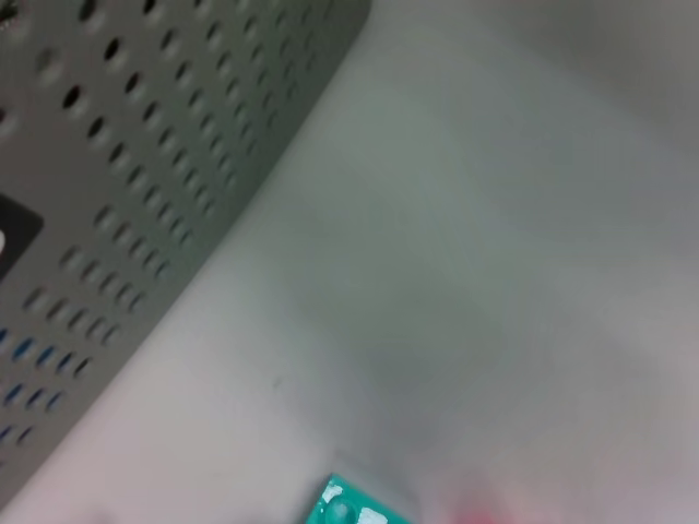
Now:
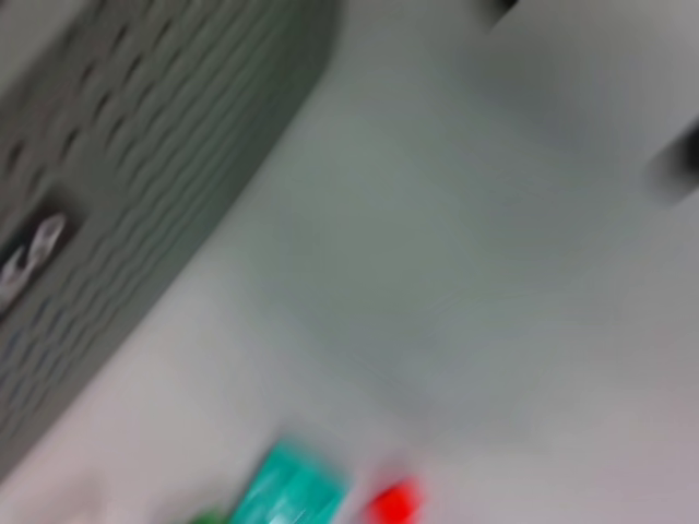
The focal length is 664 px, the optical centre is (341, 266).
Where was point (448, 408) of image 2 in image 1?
[521, 452]
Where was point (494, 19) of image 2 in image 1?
out of view
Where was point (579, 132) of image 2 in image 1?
[677, 102]
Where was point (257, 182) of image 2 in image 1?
[278, 173]
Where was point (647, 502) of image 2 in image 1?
out of view
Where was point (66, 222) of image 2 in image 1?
[6, 235]
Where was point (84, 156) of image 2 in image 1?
[23, 140]
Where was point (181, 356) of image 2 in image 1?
[189, 388]
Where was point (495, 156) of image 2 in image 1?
[572, 134]
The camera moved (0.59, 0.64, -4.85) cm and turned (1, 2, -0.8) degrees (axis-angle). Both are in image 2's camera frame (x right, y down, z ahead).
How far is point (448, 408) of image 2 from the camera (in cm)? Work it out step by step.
Match in image 1: (521, 452)
Lens distortion: small
With the camera's turn undone = (521, 452) rotated by (-1, -2, 0.8) degrees = (495, 465)
Shift in y = 465 - 408 = 57 px
Pixels from centre = 465 - 266 = 199 px
Depth = (focal length · move down - pixels from centre · move ahead) / shift = (664 · 0.64 - 199 · (-4.85)) / 57 = (424.96 - (-965.15)) / 57 = 1390.11 / 57 = 24.4 cm
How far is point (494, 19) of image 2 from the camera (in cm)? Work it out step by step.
Match in image 1: out of view, so can't triangulate
Estimated depth ≈ 28.0 cm
